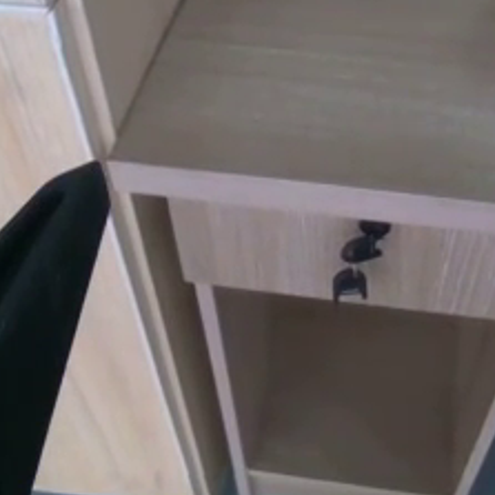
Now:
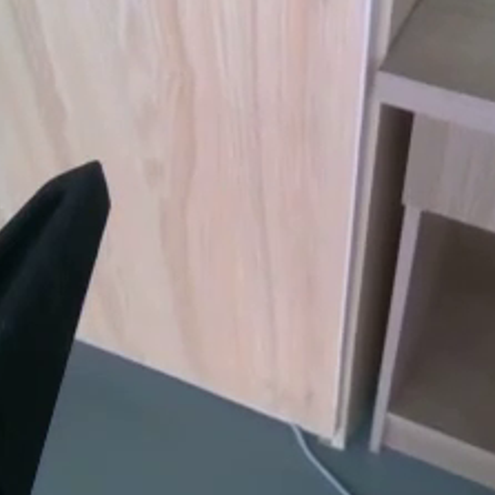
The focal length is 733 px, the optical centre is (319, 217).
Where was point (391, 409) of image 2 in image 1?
[251, 466]
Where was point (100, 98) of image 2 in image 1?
out of view
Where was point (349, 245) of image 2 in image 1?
[143, 333]
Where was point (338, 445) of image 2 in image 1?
out of view
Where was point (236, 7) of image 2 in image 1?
out of view
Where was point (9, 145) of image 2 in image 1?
out of view
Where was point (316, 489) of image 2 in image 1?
out of view
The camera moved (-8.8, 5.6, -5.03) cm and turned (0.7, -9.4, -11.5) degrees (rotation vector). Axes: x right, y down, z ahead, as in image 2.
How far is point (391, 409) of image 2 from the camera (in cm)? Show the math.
In image 1: (251, 466)
Lens distortion: small
Corrected for the turn = (251, 466) rotated by (-0.7, 9.4, 11.5) degrees = (322, 468)
Shift in x = 322 - 391 = -69 px
Pixels from centre = 322 - 319 = 3 px
Depth = (focal length * move right - pixels from centre * move ahead) / shift = (733 * (-8.8) - 3 * (-5.03)) / (-69) = (-6450.4 - (-15.09)) / (-69) = -6435.31 / (-69) = 93.3 cm
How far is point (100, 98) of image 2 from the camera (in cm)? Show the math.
In image 1: out of view, so can't triangulate
Depth by eye: about 64.7 cm
